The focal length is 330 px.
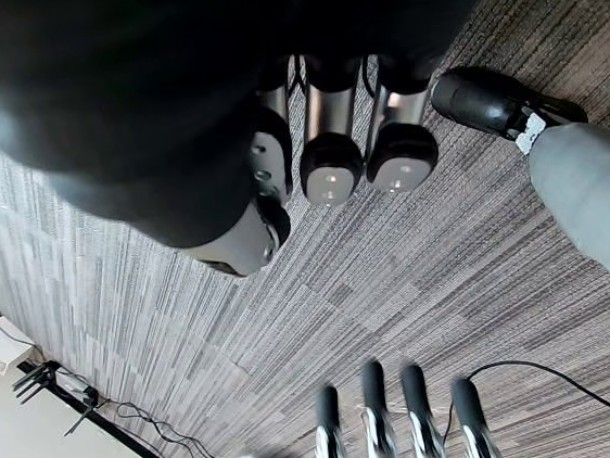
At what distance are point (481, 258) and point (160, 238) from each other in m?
0.657

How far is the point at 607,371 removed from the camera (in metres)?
0.676

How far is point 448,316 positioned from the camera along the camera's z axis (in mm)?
731

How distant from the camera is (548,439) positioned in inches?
32.53

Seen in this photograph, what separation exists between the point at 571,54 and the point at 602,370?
64.3 cm

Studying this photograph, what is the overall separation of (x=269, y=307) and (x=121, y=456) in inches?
78.75

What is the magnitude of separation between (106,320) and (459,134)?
1400mm

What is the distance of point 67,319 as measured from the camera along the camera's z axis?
1.452 metres

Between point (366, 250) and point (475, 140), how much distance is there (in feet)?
0.976

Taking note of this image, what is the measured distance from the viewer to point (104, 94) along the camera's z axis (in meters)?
0.069

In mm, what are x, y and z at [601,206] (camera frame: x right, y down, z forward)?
(211, -16, 233)

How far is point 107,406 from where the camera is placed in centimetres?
191.4

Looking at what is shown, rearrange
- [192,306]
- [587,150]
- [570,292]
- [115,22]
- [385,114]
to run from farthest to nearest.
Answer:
[192,306] → [570,292] → [587,150] → [385,114] → [115,22]

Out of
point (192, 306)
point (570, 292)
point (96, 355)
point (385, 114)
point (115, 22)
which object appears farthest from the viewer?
point (96, 355)

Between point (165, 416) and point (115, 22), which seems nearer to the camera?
point (115, 22)

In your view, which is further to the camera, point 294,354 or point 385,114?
point 294,354

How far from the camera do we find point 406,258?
2.283 ft

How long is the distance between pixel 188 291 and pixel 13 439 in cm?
182.7

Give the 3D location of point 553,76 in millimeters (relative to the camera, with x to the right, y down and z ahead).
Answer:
(349, -215, 467)

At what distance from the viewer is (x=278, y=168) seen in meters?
0.139

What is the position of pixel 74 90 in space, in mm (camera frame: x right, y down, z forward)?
(-47, -28, 67)

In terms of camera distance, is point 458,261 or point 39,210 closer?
point 458,261

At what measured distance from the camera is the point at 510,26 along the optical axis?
1.499 ft
